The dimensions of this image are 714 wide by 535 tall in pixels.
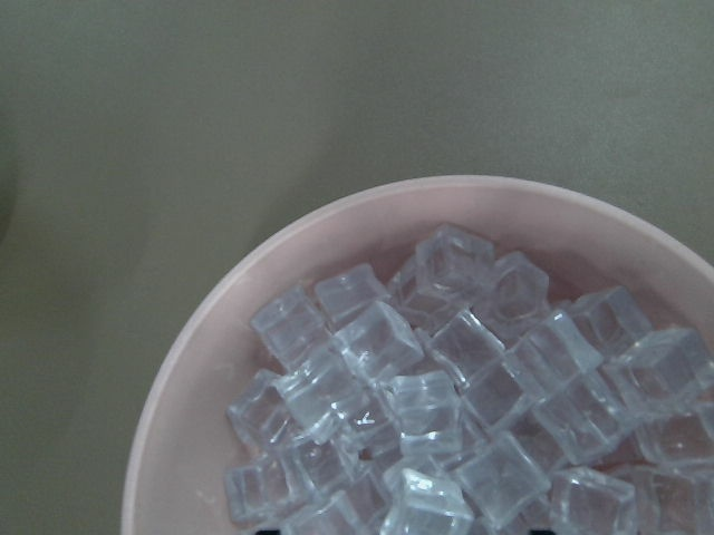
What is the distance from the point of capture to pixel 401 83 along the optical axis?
0.919 ft

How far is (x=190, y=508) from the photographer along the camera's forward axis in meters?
0.178

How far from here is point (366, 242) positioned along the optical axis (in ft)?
0.619

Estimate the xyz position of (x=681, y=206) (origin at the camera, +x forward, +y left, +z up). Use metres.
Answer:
(0.251, -0.157, 0.029)

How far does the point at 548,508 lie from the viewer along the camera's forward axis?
177 millimetres

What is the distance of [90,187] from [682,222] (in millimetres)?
312

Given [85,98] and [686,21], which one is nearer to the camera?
[686,21]

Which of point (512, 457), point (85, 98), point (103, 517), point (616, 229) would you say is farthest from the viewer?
point (85, 98)

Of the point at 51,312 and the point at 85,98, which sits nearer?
the point at 51,312

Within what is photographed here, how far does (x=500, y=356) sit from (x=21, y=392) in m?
0.249

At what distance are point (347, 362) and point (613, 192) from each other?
0.537 ft

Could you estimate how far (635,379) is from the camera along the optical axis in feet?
0.563

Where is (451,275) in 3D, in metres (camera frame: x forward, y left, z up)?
(0.190, -0.034, -0.004)

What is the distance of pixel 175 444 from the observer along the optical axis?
0.168 m

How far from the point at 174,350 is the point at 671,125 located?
255 mm

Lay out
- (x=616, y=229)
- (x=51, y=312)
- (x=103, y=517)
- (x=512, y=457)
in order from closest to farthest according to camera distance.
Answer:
(x=616, y=229) < (x=512, y=457) < (x=103, y=517) < (x=51, y=312)

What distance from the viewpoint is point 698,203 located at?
0.820 ft

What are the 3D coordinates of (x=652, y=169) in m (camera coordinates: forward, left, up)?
(0.256, -0.146, 0.048)

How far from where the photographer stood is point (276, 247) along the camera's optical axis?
0.535 feet

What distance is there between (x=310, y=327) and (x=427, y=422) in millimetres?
54

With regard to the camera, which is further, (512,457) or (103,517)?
(103,517)

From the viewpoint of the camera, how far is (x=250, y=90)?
0.290 metres

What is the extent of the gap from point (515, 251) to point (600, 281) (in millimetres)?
31
